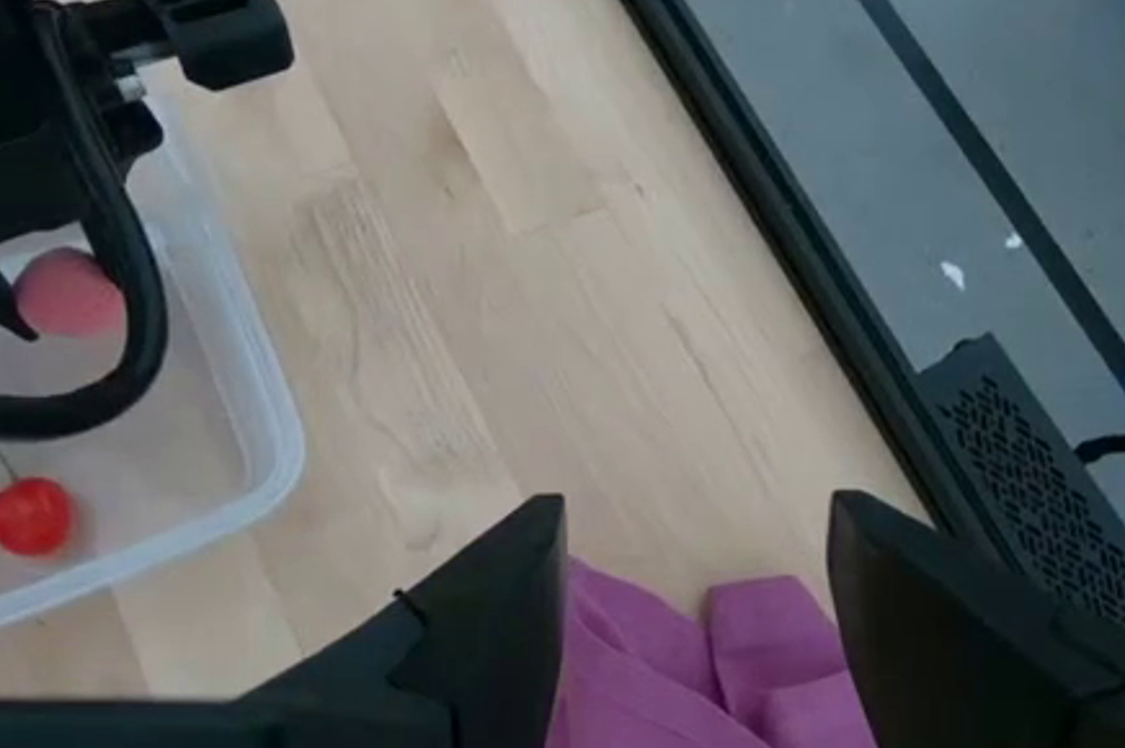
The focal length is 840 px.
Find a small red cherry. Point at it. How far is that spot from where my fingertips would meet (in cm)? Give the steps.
Where the fingertips would meet: pixel (696, 528), depth: about 10.9 cm
Small red cherry: pixel (24, 517), depth: about 26.1 cm
Forward = object depth - fingertip depth = 26.1 - 10.9 = 15.2 cm
Right of the fingertips: about -19.7 cm
Down from the fingertips: about 2.3 cm
Distance = sqrt(forward^2 + right^2 + down^2) = sqrt(15.2^2 + (-19.7)^2 + 2.3^2) = 25.0 cm
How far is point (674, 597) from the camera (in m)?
0.325
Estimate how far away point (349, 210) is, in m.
0.347
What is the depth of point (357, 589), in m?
0.297
